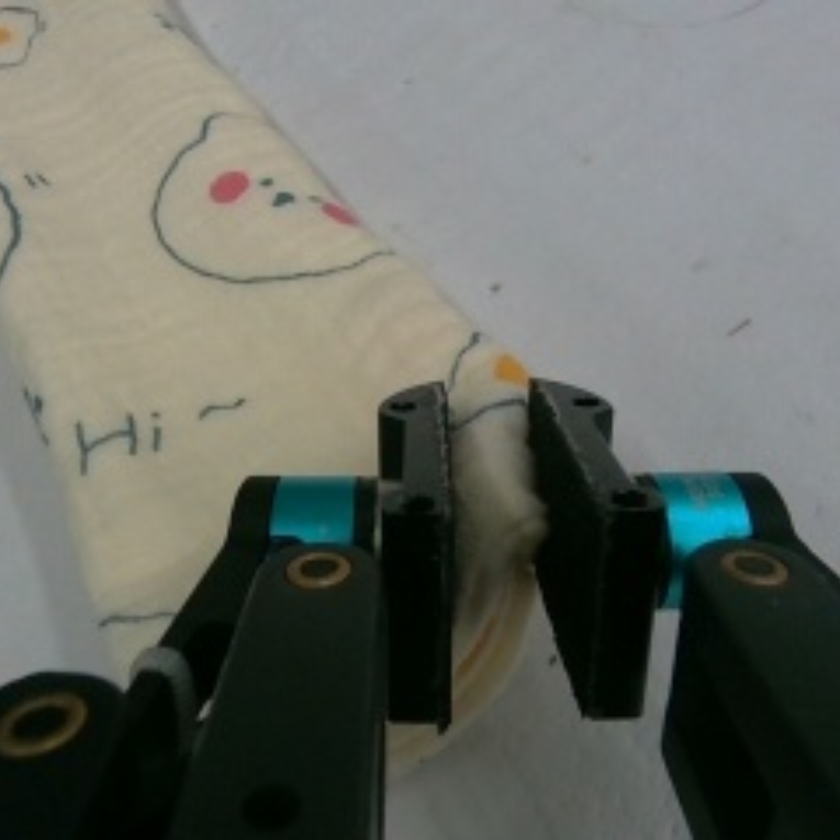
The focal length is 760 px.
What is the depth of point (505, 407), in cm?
10.4
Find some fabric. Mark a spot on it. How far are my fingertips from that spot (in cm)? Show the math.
Where the fingertips would meet: pixel (468, 463), depth ≈ 11.2 cm
Fabric: pixel (215, 323), depth ≈ 13.3 cm
Ahead = object depth - fingertip depth = 13.3 - 11.2 = 2.1 cm
Right of the fingertips ≈ -4.3 cm
Down from the fingertips ≈ -2.3 cm
Distance = sqrt(ahead^2 + right^2 + down^2) = sqrt(2.1^2 + (-4.3)^2 + (-2.3)^2) = 5.3 cm
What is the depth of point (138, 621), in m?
0.103
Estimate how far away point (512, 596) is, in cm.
9.3
